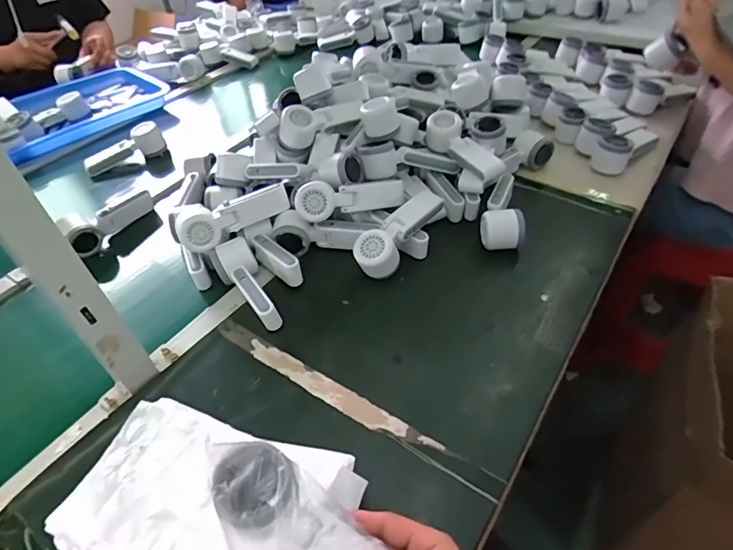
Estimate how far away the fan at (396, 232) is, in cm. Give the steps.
Opposite edges: (428, 189), (365, 274)
Real size: about 15.5 cm
Size in the image = sqrt((428 - 365)^2 + (274 - 189)^2) = 106 px
Focal length: about 470 px
Distance from the camera = focal length * real size / size in the image = 470 * 15.5 / 106 = 68.7 cm
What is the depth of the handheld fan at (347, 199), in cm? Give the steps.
Opposite edges: (293, 202), (404, 200)
Real size: about 16.9 cm
Size in the image = sqrt((404 - 293)^2 + (202 - 200)^2) = 111 px
Distance from the camera = focal length * real size / size in the image = 470 * 16.9 / 111 = 71.6 cm
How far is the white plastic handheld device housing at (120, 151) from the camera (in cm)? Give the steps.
Opposite edges: (83, 164), (164, 138)
Real size: about 17.9 cm
Size in the image = sqrt((164 - 83)^2 + (164 - 138)^2) = 85 px
Distance from the camera = focal length * real size / size in the image = 470 * 17.9 / 85 = 99.0 cm
